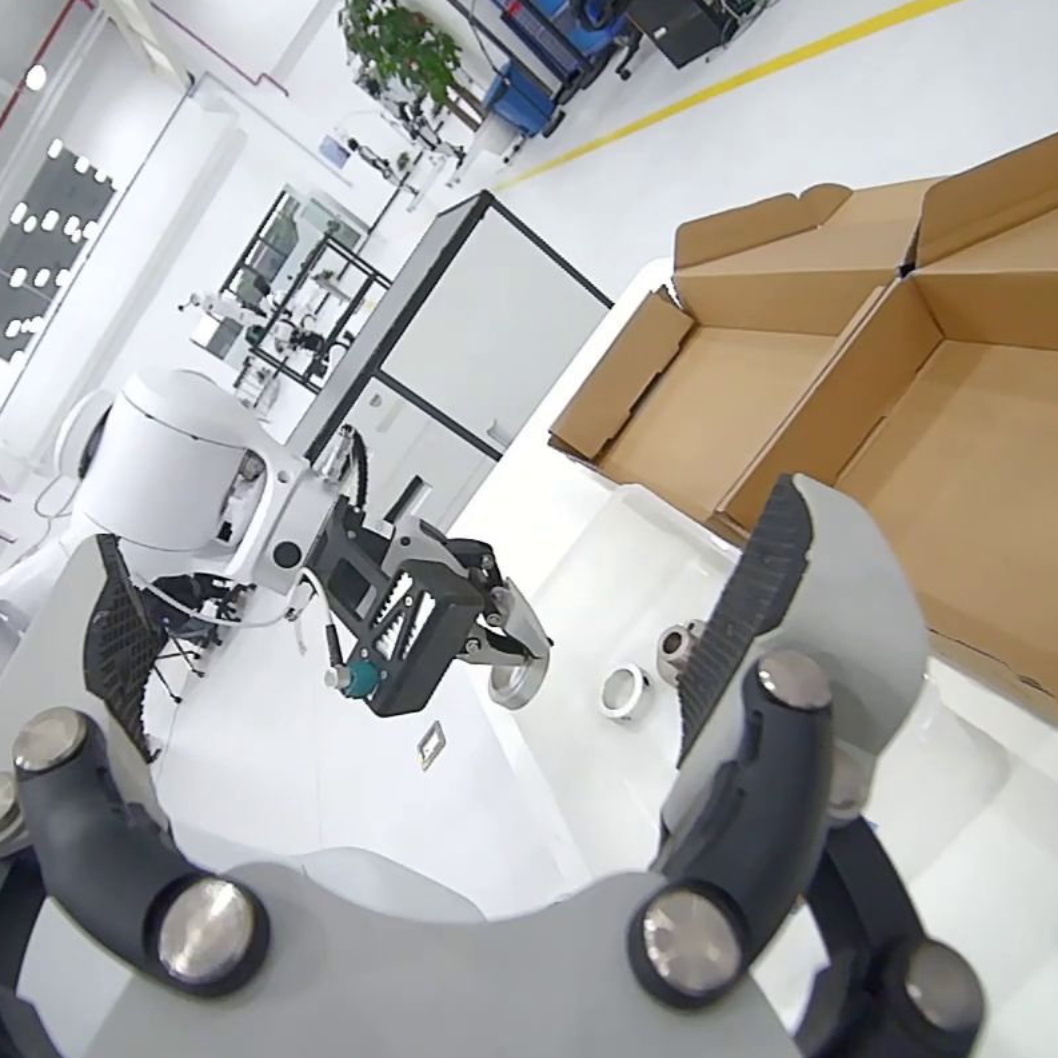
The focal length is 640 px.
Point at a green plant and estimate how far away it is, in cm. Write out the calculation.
Pixel: (396, 46)
Endpoints: (343, 33), (456, 68)
Size in pixels = √((456 - 343)² + (68 - 33)²) = 118 px
Real size ≈ 92.2 cm
Depth = focal length · real size / size in pixels = 640 · 92.2 / 118 = 500.1 cm
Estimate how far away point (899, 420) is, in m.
0.454
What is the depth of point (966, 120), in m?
1.578
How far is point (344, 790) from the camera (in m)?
2.475
